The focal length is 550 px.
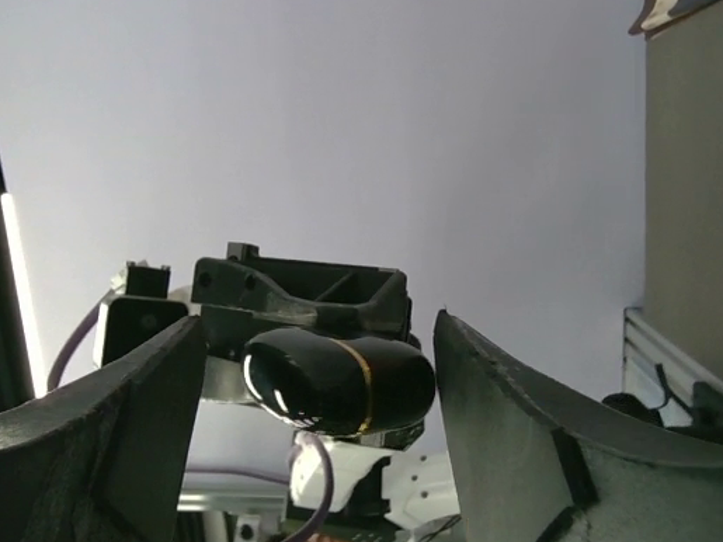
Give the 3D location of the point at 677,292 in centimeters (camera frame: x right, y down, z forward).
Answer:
(34.9, 2.4, 62.3)

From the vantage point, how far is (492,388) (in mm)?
100

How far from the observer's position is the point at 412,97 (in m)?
0.729

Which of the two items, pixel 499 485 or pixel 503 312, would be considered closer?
pixel 499 485

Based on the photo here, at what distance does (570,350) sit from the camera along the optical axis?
2.577 feet

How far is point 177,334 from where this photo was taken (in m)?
0.121

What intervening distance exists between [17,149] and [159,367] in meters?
0.880

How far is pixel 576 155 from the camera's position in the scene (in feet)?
2.371

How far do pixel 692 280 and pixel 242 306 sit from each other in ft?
1.729

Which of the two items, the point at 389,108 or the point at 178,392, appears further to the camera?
the point at 389,108

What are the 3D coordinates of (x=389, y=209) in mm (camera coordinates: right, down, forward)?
(38, -85, 766)

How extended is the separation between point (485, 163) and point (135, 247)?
0.526 metres

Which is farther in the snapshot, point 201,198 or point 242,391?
point 201,198

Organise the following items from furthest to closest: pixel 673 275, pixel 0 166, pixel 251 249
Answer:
pixel 0 166, pixel 673 275, pixel 251 249

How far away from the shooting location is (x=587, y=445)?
6.8 cm

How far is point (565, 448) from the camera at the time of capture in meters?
0.072

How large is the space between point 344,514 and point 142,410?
518 millimetres

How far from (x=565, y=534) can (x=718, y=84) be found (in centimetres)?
56.7

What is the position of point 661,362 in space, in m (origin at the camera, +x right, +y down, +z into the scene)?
(0.356, 0.109, 0.670)

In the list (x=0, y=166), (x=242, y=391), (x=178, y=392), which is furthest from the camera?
(x=0, y=166)

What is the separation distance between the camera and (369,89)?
28.81 inches

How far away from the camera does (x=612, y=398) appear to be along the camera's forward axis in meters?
0.520

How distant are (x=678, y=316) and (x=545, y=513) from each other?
0.636 metres
